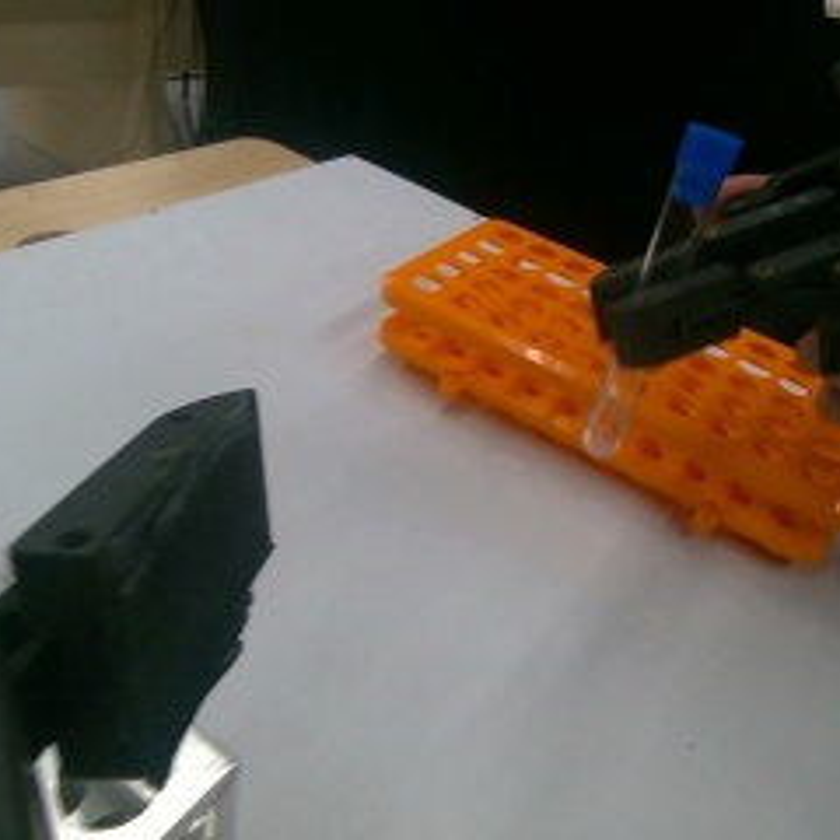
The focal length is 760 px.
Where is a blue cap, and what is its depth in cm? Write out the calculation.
Position in the image: (708, 148)
Opposite edges: (691, 205), (716, 129)
Span in the image = √((716 − 691)² + (205 − 129)²) = 80 px
Physical span ≈ 2.1 cm
Depth = focal length × physical span / span in the image = 760 × 2.1 / 80 = 19.9 cm
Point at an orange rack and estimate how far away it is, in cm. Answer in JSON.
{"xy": [733, 446], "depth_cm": 32.3}
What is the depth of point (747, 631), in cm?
30.7
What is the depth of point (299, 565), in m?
0.284
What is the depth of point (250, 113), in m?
1.366
